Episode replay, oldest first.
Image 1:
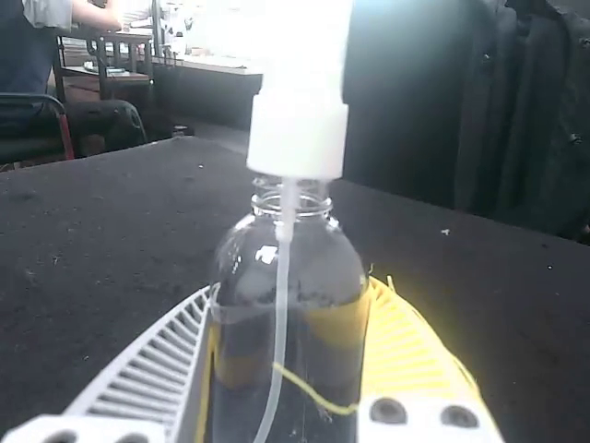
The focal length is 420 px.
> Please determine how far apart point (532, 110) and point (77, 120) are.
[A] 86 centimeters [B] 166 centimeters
B
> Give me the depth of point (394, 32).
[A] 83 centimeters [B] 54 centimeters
B
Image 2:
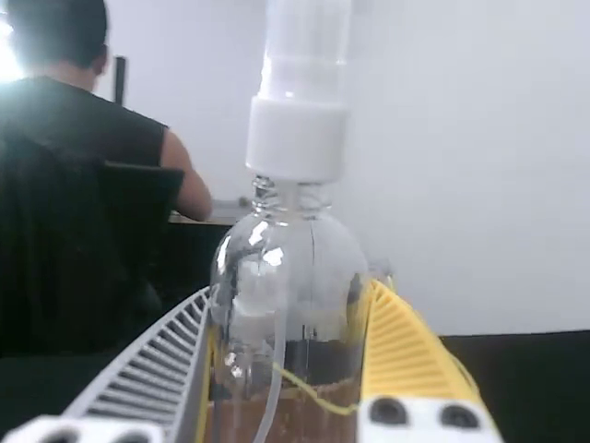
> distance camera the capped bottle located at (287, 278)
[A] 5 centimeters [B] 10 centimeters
B
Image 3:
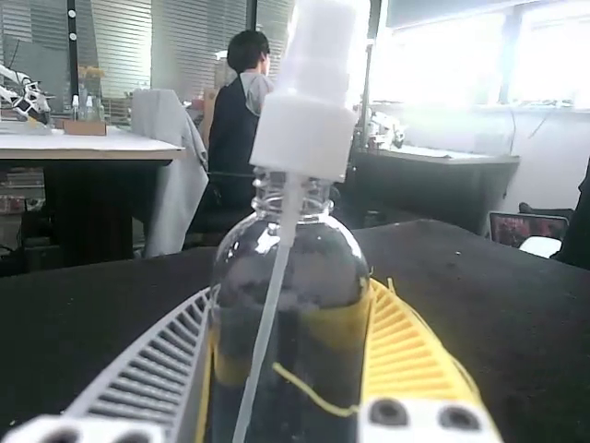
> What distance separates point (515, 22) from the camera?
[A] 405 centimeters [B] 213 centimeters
B
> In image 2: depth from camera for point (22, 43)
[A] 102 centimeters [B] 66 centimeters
B
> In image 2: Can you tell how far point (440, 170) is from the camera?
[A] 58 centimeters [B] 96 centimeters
B
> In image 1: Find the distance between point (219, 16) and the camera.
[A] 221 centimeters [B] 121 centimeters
A
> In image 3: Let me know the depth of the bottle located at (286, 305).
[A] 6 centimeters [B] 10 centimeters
B
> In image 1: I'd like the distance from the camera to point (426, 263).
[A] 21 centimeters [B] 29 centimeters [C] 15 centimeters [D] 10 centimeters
B
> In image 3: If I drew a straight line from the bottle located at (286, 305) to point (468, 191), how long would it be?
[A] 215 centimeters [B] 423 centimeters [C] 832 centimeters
A
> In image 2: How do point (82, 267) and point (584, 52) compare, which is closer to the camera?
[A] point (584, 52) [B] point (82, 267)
B
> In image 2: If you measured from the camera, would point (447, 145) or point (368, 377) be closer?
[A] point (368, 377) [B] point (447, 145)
A
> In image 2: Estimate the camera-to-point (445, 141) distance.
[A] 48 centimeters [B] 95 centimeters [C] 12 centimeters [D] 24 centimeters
B
